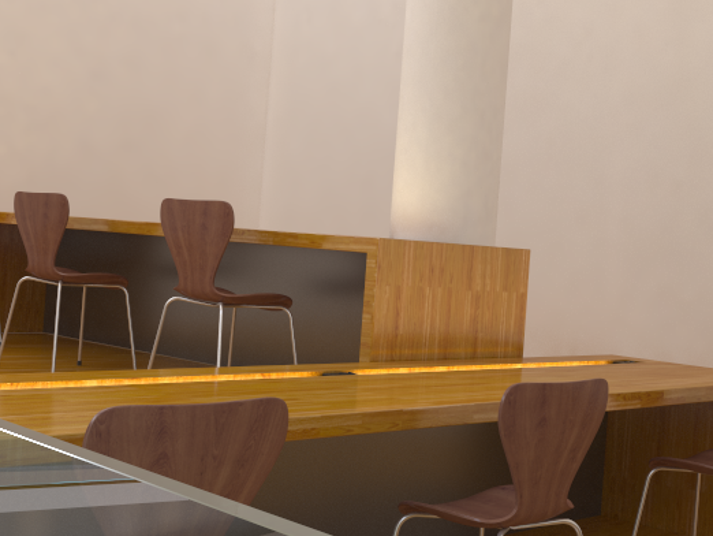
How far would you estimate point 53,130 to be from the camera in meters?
7.02

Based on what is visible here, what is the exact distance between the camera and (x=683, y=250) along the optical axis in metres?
5.78

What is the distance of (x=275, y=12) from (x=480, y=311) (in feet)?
14.8

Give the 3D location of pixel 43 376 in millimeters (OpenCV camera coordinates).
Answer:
(-716, 248, 2865)

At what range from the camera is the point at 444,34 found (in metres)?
4.64

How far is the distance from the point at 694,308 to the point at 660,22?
1.44 meters

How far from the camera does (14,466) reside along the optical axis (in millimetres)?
1128

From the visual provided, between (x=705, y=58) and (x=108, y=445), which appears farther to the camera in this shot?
(x=705, y=58)

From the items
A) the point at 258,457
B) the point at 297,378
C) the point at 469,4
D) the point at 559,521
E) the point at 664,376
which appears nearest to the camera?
the point at 258,457

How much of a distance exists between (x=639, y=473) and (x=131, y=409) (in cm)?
298

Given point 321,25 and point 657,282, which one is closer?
point 657,282

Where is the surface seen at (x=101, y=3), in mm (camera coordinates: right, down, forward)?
(-1477, -1542, 7173)

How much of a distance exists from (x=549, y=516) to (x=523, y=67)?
13.8 ft

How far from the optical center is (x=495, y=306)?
4127mm

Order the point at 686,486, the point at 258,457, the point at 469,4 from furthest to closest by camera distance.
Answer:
the point at 469,4 → the point at 686,486 → the point at 258,457

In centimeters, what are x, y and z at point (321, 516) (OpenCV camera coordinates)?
(-10, 72, 355)

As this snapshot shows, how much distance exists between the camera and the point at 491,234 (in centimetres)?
476

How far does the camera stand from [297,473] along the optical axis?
347 centimetres

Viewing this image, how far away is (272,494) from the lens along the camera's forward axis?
3.41 meters

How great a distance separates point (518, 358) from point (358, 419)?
1634 mm

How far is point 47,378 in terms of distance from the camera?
2.84 metres

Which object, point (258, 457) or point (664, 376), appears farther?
point (664, 376)

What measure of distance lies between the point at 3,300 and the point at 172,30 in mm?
2120
